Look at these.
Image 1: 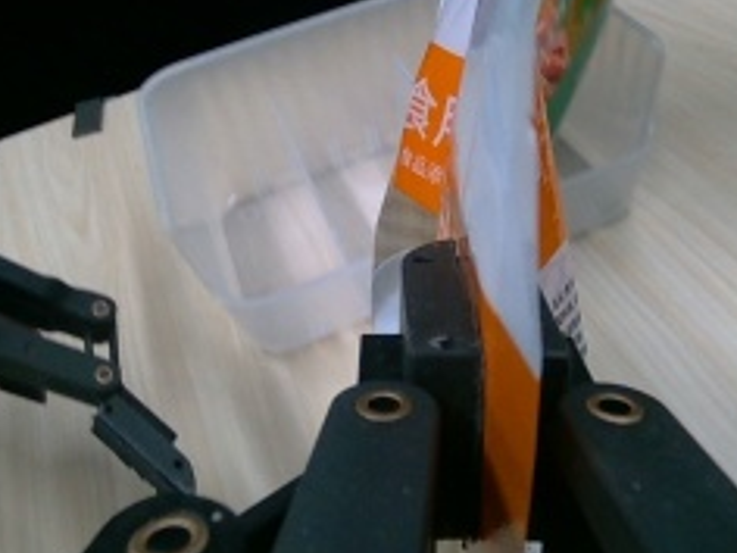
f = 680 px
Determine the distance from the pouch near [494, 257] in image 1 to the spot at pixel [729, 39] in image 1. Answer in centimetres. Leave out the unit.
47.2
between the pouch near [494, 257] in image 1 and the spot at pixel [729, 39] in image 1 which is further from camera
spot at pixel [729, 39] in image 1
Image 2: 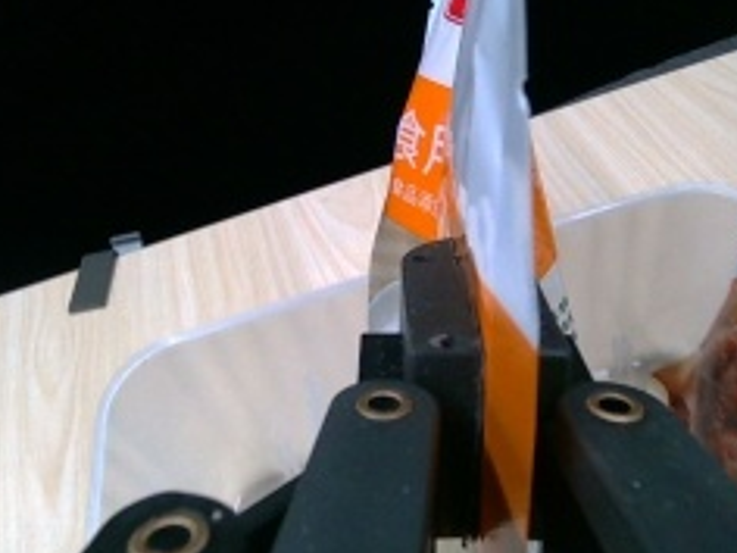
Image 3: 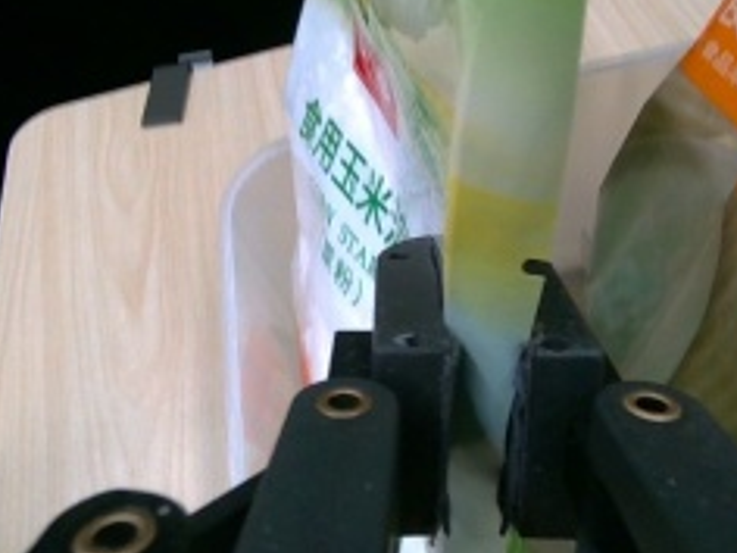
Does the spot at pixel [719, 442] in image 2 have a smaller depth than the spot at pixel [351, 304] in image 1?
Yes
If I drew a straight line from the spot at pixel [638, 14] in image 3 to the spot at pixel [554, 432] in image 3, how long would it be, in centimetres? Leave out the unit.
33.0
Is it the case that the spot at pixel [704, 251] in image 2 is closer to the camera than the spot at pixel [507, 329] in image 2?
No
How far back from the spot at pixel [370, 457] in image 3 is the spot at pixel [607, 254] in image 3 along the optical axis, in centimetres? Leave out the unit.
14.3
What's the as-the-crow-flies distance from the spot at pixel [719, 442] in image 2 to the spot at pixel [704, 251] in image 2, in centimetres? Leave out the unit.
8.2
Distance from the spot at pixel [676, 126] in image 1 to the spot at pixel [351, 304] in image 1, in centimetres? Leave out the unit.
23.4
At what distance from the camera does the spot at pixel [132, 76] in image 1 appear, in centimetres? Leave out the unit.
97.8
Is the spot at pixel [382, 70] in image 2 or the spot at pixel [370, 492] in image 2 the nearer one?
spot at pixel [370, 492] in image 2
